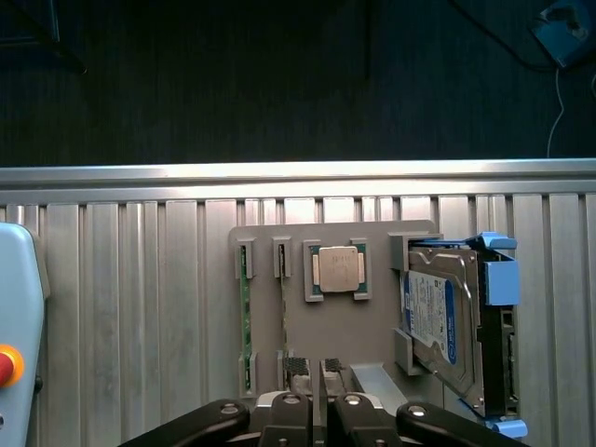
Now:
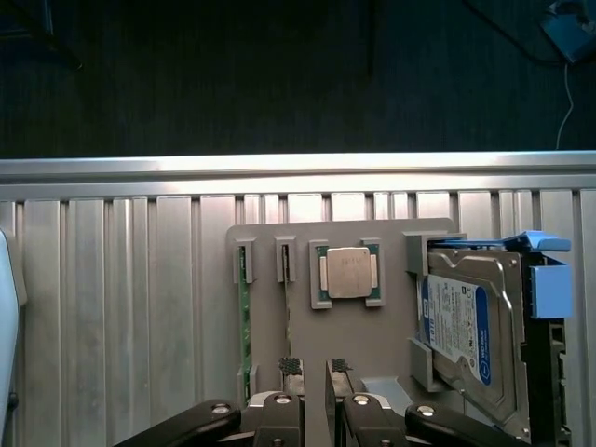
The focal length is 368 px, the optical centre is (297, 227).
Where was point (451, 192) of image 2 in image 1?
[432, 196]
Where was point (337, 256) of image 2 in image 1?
[328, 254]
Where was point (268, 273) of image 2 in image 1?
[266, 269]
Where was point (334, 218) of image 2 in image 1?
[326, 220]
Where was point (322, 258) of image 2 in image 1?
[315, 256]
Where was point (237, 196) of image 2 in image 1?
[238, 200]
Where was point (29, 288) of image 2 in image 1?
[52, 283]
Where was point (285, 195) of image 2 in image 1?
[282, 199]
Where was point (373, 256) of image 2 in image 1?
[361, 254]
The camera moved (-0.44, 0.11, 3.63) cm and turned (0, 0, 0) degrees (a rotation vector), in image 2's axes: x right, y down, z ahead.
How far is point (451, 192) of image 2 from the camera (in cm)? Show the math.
Same point in image 1: (432, 196)
Lens distortion: small
Corrected for the turn = (432, 196) rotated by (0, 0, 0) degrees = (432, 196)
Shift in x = 432 - 451 = -19 px
Pixels from centre = 432 - 297 = 135 px
Depth = (focal length * move right - pixels from centre * move ahead) / shift = (368 * (-0.44) - 135 * 3.63) / (-19) = (-161.92 - 490.05) / (-19) = -651.97 / (-19) = 34.3 cm
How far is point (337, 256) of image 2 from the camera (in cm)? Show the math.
Same point in image 1: (328, 254)
Lens distortion: small
Corrected for the turn = (328, 254) rotated by (0, 0, 0) degrees = (328, 254)
Shift in x = 328 - 337 = -9 px, too small to triangulate
Estimated depth ≈ 31.5 cm
